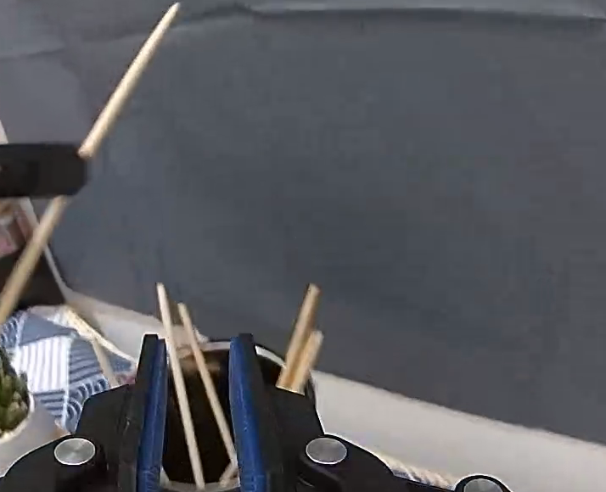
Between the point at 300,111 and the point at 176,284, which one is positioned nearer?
the point at 300,111

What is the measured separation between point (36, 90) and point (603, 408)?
1.838 ft

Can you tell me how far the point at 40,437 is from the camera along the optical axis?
354 mm

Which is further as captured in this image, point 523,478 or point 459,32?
point 523,478

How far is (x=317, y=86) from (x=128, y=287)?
1.119 ft

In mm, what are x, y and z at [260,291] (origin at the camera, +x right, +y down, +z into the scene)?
(-35, 38, 437)

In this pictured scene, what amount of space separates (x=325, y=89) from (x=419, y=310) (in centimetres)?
16.4

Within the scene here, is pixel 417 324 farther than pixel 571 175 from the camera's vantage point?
Yes

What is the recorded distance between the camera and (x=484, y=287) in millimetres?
327

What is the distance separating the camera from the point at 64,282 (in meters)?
0.626

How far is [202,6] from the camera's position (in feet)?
1.011

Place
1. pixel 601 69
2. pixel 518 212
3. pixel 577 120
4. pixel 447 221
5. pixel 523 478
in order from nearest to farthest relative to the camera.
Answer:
pixel 601 69 < pixel 577 120 < pixel 518 212 < pixel 447 221 < pixel 523 478

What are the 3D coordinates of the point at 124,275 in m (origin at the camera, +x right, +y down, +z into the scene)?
(-0.189, 0.032, 0.535)

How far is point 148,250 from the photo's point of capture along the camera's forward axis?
487 mm

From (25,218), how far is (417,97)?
0.510 m

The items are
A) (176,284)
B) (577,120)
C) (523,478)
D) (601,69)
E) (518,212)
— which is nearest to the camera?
(601,69)

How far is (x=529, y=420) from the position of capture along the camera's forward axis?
36.6 cm

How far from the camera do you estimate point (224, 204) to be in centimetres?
40.0

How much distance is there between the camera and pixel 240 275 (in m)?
0.438

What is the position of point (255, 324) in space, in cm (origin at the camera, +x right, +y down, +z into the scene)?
(-4.2, 7.0, 46.7)

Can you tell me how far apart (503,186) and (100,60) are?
31.3 centimetres

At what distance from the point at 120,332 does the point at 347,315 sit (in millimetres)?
314

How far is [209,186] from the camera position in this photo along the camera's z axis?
398 mm
